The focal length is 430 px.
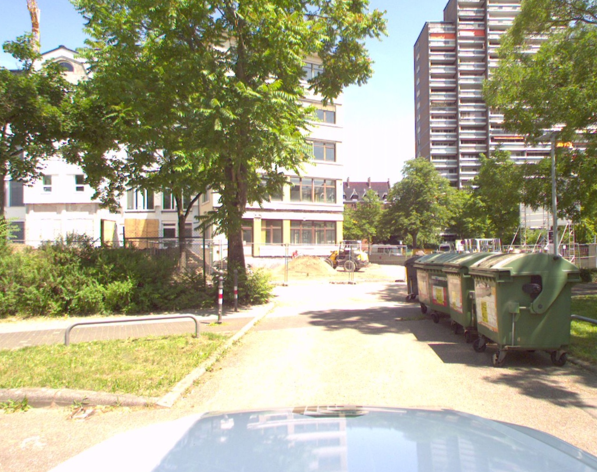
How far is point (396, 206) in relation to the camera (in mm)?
56304

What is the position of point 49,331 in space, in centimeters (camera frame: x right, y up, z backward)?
(-463, -176, -829)

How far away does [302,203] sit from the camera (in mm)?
41905

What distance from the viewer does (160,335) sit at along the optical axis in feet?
24.7

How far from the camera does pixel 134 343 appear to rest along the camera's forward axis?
699 cm

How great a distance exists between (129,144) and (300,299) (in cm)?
693

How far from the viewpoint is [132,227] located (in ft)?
146

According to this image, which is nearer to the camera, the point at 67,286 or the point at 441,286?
the point at 441,286

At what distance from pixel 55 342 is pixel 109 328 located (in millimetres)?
1234

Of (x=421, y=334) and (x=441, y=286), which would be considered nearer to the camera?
(x=421, y=334)

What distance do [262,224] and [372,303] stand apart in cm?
2835

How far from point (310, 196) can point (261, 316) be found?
39.8m

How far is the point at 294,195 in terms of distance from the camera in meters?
51.6

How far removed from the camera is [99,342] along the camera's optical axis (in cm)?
698

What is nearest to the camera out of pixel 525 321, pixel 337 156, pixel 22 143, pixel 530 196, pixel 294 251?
pixel 525 321

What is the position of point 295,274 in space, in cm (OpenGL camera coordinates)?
(-15, -263, -3009)

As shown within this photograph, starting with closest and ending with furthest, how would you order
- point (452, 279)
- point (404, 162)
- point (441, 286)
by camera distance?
point (452, 279) → point (441, 286) → point (404, 162)

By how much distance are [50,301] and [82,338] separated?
3076mm

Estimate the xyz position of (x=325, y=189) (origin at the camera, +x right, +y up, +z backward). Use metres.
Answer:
(2.79, 4.67, -43.30)

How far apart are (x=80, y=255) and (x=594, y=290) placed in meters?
16.0

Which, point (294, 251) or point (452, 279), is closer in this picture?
point (452, 279)

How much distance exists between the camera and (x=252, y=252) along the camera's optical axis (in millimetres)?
40063

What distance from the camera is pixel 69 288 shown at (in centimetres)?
1022
